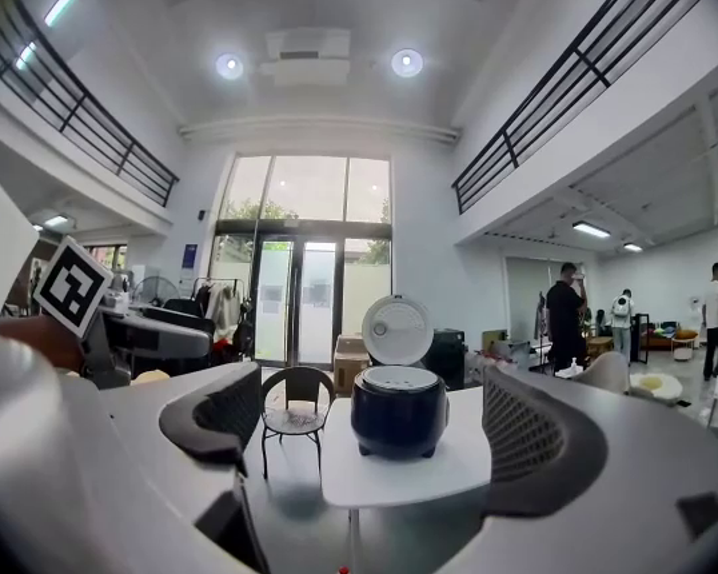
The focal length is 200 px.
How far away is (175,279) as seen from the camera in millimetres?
3744

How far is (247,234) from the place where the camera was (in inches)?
170.59

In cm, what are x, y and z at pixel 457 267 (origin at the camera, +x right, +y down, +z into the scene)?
(221.3, -41.2, 430.7)

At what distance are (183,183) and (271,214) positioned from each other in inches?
106.81

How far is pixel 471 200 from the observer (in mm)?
3890

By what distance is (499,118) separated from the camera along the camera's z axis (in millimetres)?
2579

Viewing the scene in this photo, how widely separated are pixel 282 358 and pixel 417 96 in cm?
670.8

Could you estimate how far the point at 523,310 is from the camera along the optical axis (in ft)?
14.420

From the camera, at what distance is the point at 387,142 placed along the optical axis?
178.37 inches

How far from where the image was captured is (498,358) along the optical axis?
10.990ft

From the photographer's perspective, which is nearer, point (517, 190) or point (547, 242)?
point (517, 190)

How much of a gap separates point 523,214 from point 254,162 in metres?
6.485

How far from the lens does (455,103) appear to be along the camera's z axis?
11.390 ft

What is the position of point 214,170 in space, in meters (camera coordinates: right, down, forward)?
(-3.719, -2.894, 4.051)

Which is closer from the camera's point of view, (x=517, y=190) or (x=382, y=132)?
(x=517, y=190)

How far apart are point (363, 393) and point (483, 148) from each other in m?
4.574

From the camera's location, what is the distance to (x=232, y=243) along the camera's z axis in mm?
4327

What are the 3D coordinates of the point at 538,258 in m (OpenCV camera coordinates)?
(5.016, -0.705, 4.539)

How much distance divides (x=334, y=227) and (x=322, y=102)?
3.199 m

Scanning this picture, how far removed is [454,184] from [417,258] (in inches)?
84.24
